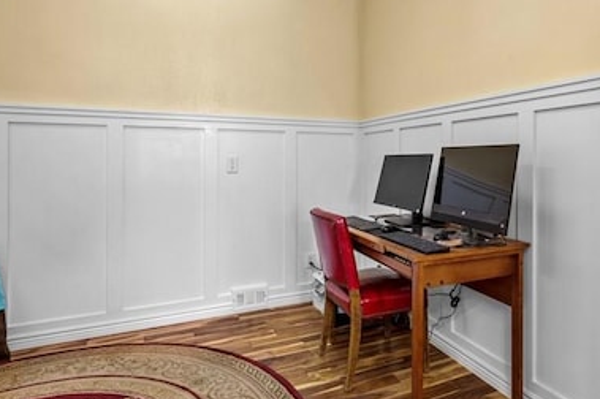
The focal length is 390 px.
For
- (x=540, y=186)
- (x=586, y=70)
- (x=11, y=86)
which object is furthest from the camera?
(x=11, y=86)

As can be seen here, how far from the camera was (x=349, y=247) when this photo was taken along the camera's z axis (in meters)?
1.97

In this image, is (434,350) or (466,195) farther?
(434,350)

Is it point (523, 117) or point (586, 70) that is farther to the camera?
point (523, 117)

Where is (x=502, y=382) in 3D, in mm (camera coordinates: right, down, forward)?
(1061, 941, 1968)

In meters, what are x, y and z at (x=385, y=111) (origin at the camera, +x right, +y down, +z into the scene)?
(0.72, -0.72, 3.07)

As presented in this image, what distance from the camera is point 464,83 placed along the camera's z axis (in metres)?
2.12

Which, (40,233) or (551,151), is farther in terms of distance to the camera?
(40,233)

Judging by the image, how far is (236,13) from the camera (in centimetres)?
316

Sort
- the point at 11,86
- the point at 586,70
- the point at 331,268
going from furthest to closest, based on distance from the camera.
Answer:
the point at 11,86
the point at 331,268
the point at 586,70

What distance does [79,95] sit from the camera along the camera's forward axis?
2.97 meters

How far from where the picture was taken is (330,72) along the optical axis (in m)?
3.42

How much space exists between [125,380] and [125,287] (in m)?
0.85

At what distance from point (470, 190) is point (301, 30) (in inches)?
86.1

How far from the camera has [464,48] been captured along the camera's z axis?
6.85ft

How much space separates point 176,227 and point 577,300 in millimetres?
2661

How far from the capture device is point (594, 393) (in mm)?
1501

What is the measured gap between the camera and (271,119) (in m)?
3.30

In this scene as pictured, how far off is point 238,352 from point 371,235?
1.23 m

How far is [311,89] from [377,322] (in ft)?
6.49

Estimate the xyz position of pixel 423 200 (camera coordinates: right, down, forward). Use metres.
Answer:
(0.74, 0.00, 2.23)

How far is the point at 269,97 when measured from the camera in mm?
3307

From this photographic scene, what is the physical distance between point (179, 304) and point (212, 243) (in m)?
0.49
